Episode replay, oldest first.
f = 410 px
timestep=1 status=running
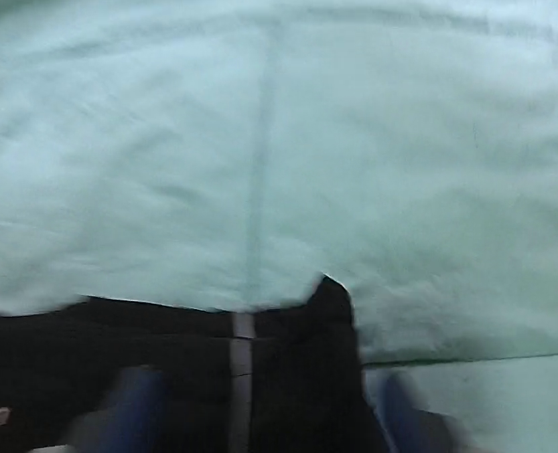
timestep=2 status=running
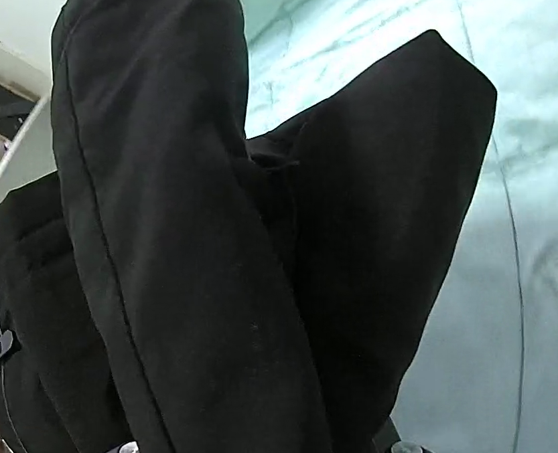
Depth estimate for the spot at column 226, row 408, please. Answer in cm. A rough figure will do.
7

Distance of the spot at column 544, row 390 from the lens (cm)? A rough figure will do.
20

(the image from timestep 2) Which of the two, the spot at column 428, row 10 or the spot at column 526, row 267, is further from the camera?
spot at column 428, row 10

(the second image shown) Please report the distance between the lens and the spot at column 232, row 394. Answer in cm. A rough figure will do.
7

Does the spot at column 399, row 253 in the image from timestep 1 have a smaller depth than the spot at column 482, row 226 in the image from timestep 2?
yes

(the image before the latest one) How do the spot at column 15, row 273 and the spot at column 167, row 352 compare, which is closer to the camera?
spot at column 167, row 352

